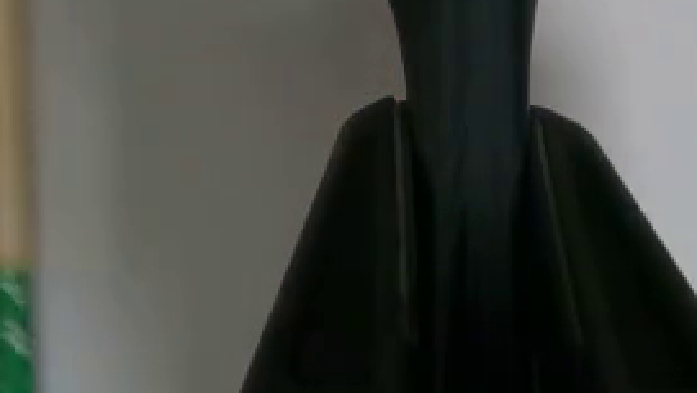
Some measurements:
Give the depth of the point at (212,186) relative to the camera.
Answer:
0.207m
Is it more than 0.4m from the camera to the point at (11,8)? Reply YES or NO.
Answer:
NO
The point at (114,322) — depth?
Answer:
0.203m
Calculate the distance from the point at (222,145) to the point at (114,322).
Answer:
0.048m
the depth at the point at (654,80)?
Answer:
0.202m
Taking 0.4m as the threshold, is the point at (631,37) beyond it from the camera? Reply YES or NO.
Answer:
NO
What depth does the camera see the point at (222,145) at?
Answer:
0.207m
How far from the camera would you say the point at (101,55) is?
Answer:
0.207m
